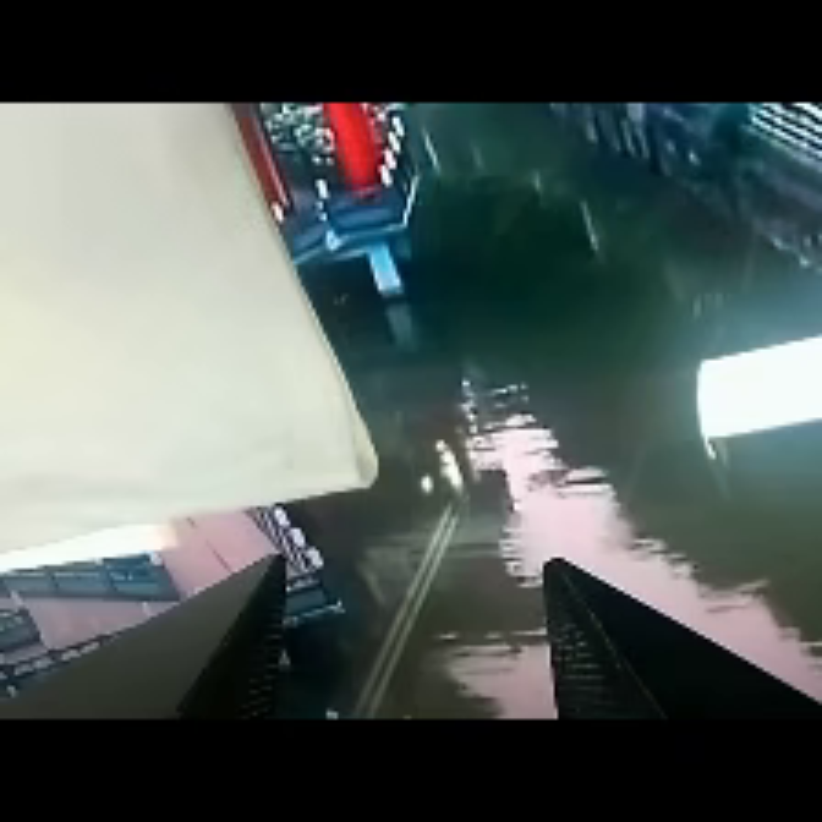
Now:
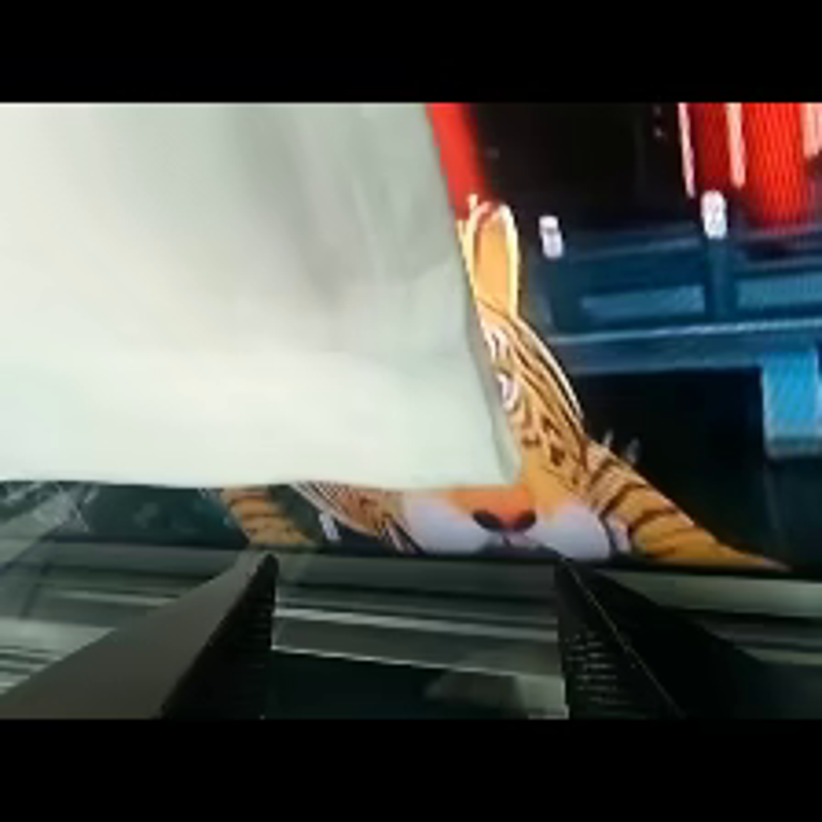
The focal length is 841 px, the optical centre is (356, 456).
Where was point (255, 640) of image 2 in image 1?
on the gripper
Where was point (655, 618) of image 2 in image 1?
on the gripper
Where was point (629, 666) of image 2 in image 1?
on the gripper
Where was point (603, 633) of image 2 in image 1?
on the gripper
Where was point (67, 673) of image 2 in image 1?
on the gripper
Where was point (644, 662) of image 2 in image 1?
on the gripper
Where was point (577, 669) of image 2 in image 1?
on the gripper
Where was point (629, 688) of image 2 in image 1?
on the gripper
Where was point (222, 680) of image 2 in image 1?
on the gripper
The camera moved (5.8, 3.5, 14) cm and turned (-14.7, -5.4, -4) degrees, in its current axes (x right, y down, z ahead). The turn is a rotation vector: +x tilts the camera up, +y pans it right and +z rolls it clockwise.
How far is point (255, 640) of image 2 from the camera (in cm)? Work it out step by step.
In image 1: it moves with the camera, so can't triangulate
Depth: about 15.5 cm
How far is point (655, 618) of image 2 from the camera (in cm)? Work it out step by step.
In image 1: it moves with the camera, so can't triangulate
Depth: about 13.1 cm
